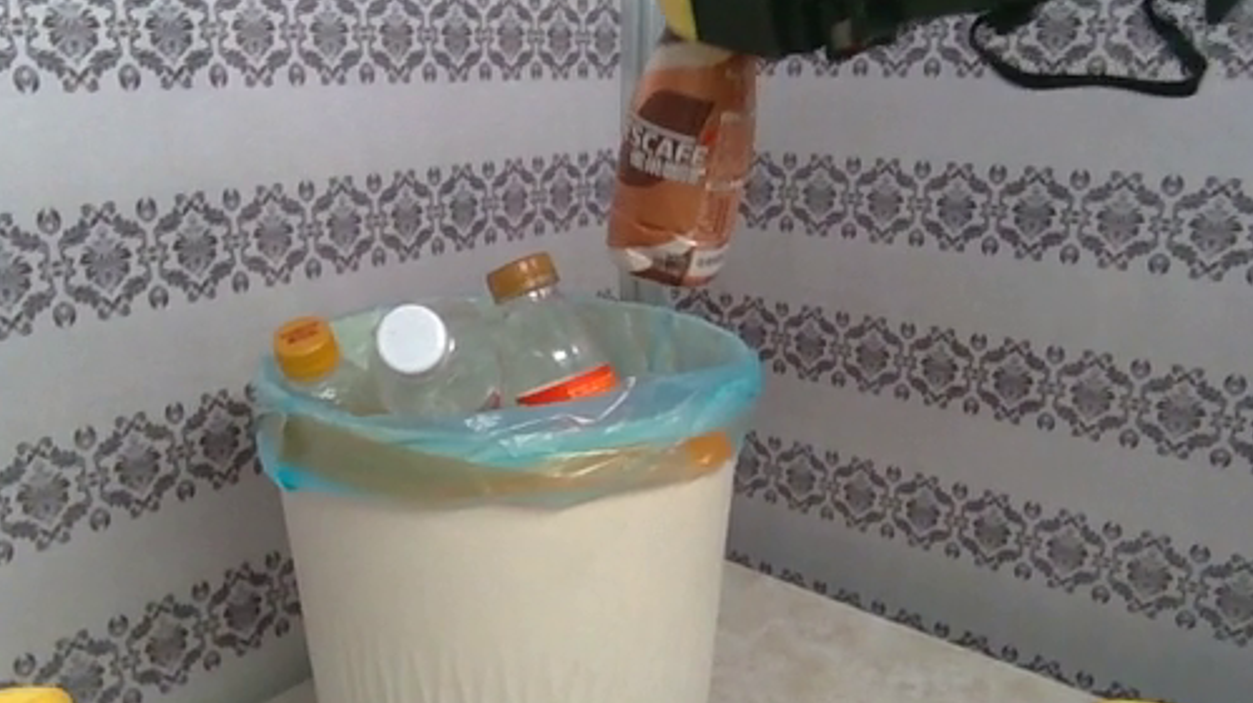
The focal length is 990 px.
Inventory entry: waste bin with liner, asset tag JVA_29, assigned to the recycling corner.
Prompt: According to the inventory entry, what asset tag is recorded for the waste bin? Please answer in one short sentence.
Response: The asset tag recorded for the waste bin is JVA_29.

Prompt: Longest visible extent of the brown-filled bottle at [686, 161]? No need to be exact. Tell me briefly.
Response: Maybe 4 in.

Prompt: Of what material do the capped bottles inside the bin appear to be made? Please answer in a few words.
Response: Clear, transparent plastic.

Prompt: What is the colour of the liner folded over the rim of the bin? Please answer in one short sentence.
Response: The liner is a translucent light blue.

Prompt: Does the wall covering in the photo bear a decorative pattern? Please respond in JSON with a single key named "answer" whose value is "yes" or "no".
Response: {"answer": "yes"}

